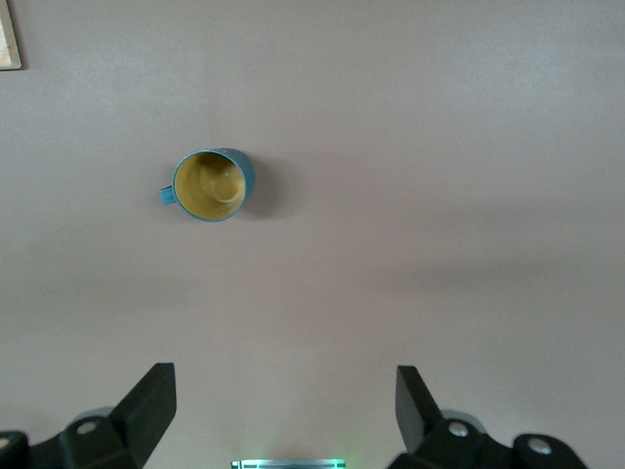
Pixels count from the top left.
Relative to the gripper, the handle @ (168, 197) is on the left.
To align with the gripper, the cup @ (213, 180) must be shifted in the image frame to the right.
